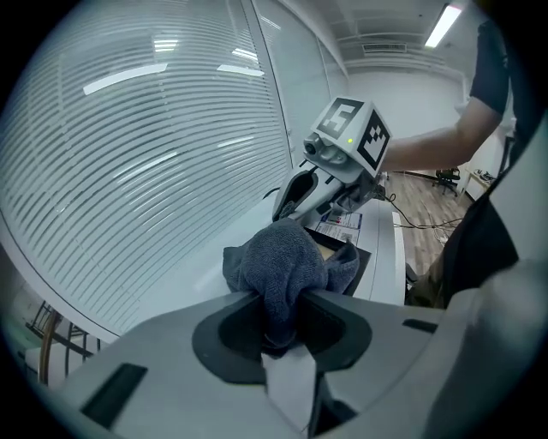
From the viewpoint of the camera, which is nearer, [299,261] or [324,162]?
[299,261]

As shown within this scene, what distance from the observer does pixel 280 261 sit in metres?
0.097

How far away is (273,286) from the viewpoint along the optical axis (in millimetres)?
90

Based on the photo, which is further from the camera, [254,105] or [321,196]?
[254,105]

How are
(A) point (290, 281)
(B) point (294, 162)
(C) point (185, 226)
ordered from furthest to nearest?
1. (B) point (294, 162)
2. (C) point (185, 226)
3. (A) point (290, 281)

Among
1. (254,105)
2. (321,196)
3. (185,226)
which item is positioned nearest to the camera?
(321,196)

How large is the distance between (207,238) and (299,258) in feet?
1.410

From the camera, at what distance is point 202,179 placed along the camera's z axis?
1.258ft

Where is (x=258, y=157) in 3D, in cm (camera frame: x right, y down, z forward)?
(-8.1, -29.1, 55.3)

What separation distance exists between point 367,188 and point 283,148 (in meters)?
0.643

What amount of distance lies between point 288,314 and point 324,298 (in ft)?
0.109

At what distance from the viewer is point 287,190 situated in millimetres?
197

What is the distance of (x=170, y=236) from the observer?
326 millimetres

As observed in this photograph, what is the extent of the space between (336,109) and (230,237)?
284 mm

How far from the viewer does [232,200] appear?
49.6 centimetres

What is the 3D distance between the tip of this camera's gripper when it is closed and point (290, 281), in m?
0.018

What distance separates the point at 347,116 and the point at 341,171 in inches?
2.65

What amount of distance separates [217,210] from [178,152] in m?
0.234

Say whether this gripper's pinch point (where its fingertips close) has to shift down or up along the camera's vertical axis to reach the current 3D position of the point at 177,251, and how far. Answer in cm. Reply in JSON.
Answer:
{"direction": "down", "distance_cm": 4.4}

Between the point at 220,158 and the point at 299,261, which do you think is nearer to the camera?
the point at 299,261

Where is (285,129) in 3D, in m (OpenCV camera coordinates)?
(0.052, -0.497, 0.620)

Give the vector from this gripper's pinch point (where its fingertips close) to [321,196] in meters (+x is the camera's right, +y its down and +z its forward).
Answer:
(0.046, -0.082, 0.037)

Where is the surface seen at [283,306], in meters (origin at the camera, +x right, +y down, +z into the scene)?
(0.006, 0.065, 0.088)

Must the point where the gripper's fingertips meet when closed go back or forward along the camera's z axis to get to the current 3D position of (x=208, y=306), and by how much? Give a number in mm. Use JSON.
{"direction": "back", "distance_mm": 46}

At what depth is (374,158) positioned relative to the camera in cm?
12.2

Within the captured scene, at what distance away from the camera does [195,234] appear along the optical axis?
0.394m

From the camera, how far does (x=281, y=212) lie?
18.5 centimetres
